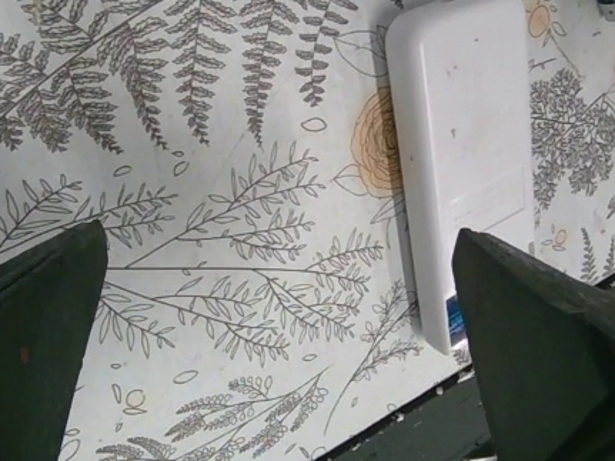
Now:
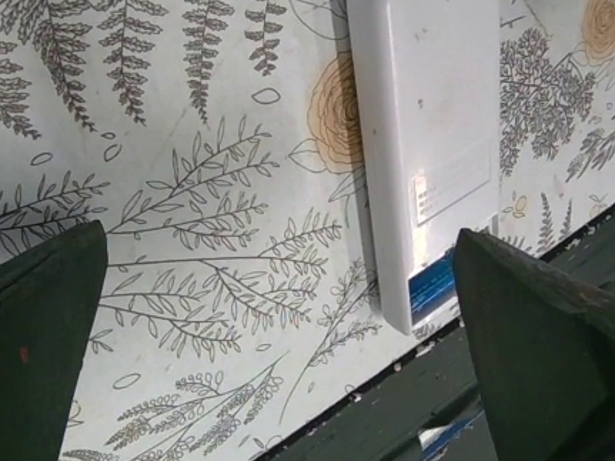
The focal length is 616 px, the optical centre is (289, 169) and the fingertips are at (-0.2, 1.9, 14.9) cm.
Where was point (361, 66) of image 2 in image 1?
[398, 99]
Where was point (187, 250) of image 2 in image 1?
[242, 259]
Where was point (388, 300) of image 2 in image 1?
[427, 321]
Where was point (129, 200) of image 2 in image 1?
[193, 211]
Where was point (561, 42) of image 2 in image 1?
[594, 82]
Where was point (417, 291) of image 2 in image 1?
[455, 313]
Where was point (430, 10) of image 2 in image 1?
[460, 49]
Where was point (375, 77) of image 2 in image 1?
[410, 108]
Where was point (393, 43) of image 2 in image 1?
[426, 77]
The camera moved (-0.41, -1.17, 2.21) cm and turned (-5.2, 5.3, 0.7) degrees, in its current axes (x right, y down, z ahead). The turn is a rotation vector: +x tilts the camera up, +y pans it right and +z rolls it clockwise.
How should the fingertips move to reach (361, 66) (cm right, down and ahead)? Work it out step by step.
Match in image 1: (398, 99)
Lens distortion: small
Without the rotation = (398, 99) rotated by (5.2, -5.3, -0.7) degrees = (340, 42)
Shift in y = 42 - 66 = -24 px
Pixels from centre = 42 - 169 = -127 px
Depth = (focal length * move down - pixels from centre * move ahead) / shift = (616 * (-1.17) - (-127) * 2.21) / (-24) = (-720.72 - (-280.67)) / (-24) = -440.05 / (-24) = 18.3 cm
Right of the camera = (x - centre x) * depth / focal length = (361 - 289) * 18.3 / 616 = 2.1 cm
Down from the camera = (y - centre y) * depth / focal length = (66 - 169) * 18.3 / 616 = -3.1 cm
From the fingertips = (right, down, depth) - fingertips = (2.1, -3.1, 18.3) - (-0.2, 1.9, 14.9) = (2.3, -5.0, 3.4) cm
If I closed now, would that point be between the fingertips? no
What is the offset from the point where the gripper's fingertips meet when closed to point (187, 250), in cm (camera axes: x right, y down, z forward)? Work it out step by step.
Match in image 1: (242, 259)
Lens distortion: small
Without the rotation = (242, 259) rotated by (5.2, -5.3, -0.7) degrees = (186, 204)
Shift in y = 204 - 250 = -46 px
Pixels from centre = 204 - 169 = 35 px
Depth = (focal length * move down - pixels from centre * move ahead) / shift = (616 * (-1.17) - 35 * 2.21) / (-46) = (-720.72 - 77.35) / (-46) = -798.07 / (-46) = 17.3 cm
Right of the camera = (x - centre x) * depth / focal length = (187 - 289) * 17.3 / 616 = -2.9 cm
Down from the camera = (y - centre y) * depth / focal length = (250 - 169) * 17.3 / 616 = 2.3 cm
From the fingertips = (right, down, depth) - fingertips = (-2.9, 2.3, 17.3) - (-0.2, 1.9, 14.9) = (-2.7, 0.4, 2.4) cm
If I closed now, would that point be between the fingertips? no
